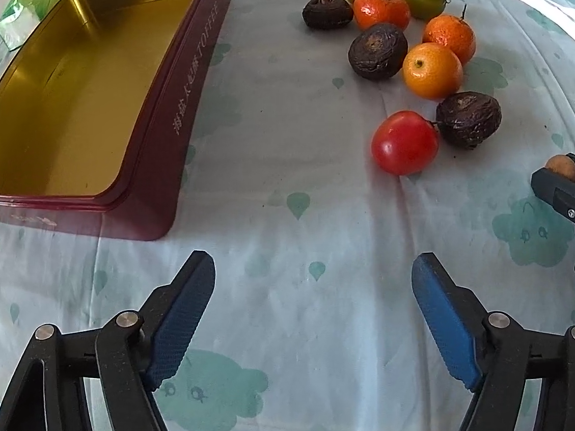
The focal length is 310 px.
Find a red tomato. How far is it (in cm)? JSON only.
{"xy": [406, 140], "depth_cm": 15.0}
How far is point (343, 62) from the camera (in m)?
0.208
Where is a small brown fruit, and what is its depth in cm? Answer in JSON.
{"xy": [561, 165], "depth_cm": 14.9}
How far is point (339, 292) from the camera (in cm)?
14.1
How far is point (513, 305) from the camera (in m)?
0.138
